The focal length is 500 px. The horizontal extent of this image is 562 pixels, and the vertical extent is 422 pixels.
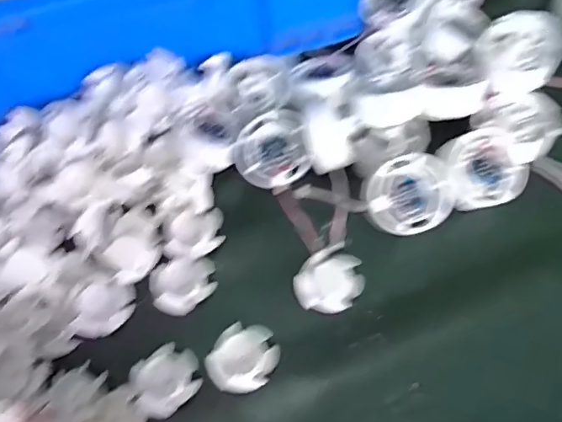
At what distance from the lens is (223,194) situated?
41.9 cm

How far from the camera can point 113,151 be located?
15.26 inches

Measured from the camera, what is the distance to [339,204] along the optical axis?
380mm

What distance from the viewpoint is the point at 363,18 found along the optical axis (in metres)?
0.444

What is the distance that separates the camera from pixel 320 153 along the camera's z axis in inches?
14.67

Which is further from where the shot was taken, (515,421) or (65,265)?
(65,265)

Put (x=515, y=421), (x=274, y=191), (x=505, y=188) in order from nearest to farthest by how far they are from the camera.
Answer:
(x=515, y=421) → (x=505, y=188) → (x=274, y=191)

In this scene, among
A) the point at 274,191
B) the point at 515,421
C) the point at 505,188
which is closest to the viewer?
the point at 515,421

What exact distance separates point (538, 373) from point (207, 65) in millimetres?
338

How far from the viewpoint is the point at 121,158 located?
385mm

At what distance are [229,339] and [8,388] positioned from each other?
144 millimetres

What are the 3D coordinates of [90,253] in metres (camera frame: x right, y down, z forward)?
(-0.140, 0.031, 0.367)

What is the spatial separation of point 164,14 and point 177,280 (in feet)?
0.671

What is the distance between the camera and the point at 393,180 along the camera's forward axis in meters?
0.352

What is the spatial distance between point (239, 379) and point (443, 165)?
20.3cm

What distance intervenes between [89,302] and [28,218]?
0.275ft

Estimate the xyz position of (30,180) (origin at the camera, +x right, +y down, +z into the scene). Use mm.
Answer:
(-196, -24, 389)

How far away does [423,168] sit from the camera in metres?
0.355

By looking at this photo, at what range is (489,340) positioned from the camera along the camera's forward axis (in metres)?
0.357

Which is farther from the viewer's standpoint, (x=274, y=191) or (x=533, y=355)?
(x=274, y=191)

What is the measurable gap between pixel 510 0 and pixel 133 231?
403 mm

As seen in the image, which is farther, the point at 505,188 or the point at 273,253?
the point at 273,253

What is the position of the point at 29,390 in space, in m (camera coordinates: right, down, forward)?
(-0.162, 0.116, 0.321)
